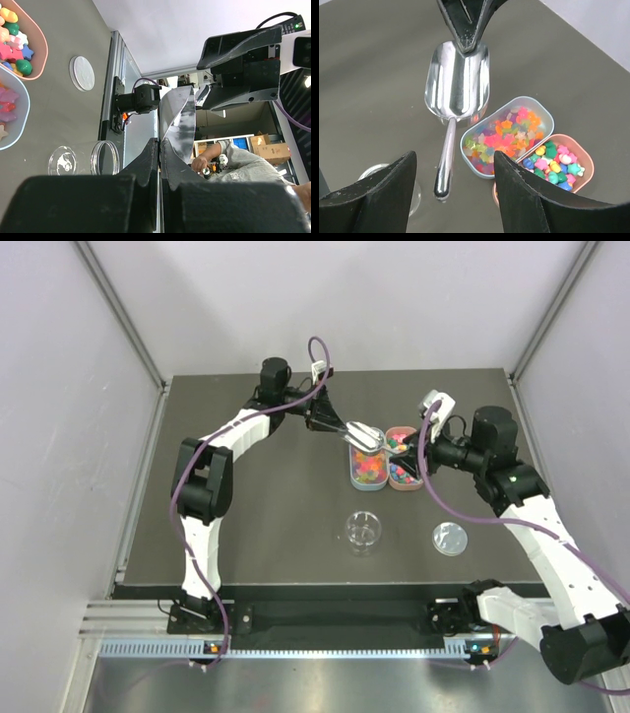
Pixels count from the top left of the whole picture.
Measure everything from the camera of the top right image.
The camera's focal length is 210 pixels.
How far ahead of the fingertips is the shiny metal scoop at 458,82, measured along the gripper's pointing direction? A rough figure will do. roughly 9 cm
